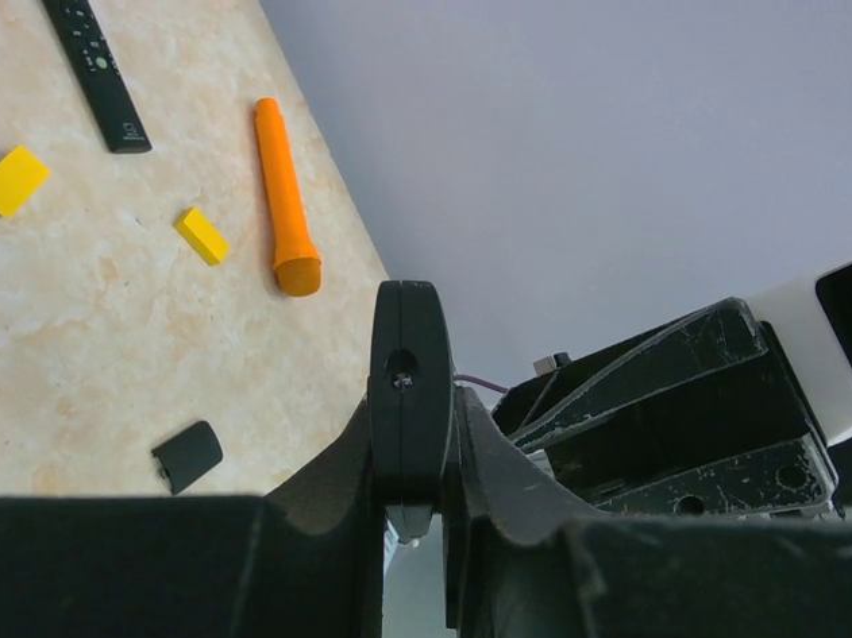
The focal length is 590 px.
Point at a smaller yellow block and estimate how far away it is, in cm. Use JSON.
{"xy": [203, 235], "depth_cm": 52.2}
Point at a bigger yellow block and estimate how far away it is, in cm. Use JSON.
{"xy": [11, 180], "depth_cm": 37.5}
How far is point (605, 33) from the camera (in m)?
0.705
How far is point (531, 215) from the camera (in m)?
0.823
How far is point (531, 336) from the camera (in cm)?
90.2
